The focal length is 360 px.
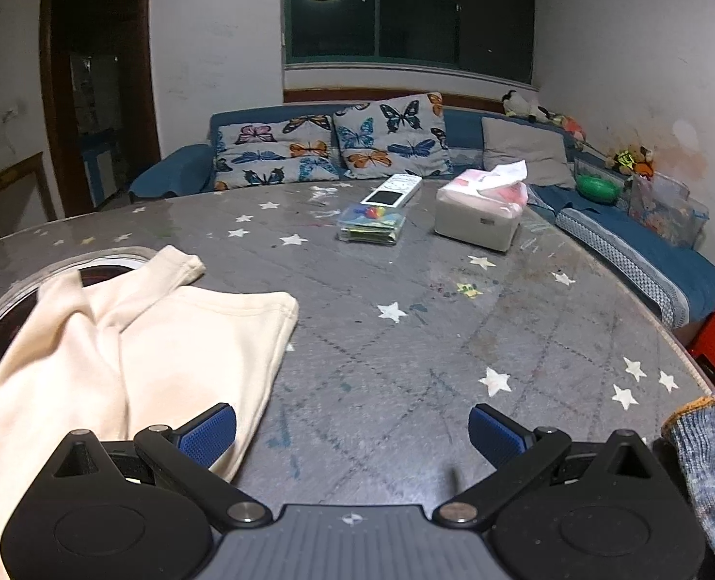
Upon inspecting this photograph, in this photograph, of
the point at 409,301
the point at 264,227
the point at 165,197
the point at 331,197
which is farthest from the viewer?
the point at 165,197

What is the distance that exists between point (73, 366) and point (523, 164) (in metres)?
0.48

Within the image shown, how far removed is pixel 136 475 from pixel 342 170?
191.7cm

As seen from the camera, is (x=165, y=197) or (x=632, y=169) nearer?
(x=165, y=197)

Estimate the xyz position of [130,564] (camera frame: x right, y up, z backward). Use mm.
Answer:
(-33, -39, -32)

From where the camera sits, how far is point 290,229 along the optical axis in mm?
405

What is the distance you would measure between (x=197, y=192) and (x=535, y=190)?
5.655ft

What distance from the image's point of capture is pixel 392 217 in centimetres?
38.9

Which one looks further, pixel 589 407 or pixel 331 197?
pixel 331 197

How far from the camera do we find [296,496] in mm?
148

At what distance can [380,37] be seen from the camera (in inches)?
90.25

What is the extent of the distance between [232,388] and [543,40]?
3.41m

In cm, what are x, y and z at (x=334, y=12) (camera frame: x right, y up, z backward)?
(-16.0, 213.2, -213.6)

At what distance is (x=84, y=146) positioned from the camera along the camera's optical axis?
2.27 metres

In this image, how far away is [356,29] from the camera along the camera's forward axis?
7.339 ft

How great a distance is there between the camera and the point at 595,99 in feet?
6.08

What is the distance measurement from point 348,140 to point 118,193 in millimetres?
2614

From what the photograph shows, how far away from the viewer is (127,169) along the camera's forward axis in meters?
3.12

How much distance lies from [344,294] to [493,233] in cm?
18.0

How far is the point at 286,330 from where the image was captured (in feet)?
0.78

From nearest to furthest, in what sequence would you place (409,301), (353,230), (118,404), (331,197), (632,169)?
(118,404), (409,301), (353,230), (331,197), (632,169)

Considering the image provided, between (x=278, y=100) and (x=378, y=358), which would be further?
(x=278, y=100)

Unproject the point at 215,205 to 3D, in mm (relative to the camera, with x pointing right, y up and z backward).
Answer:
(-206, 127, -489)
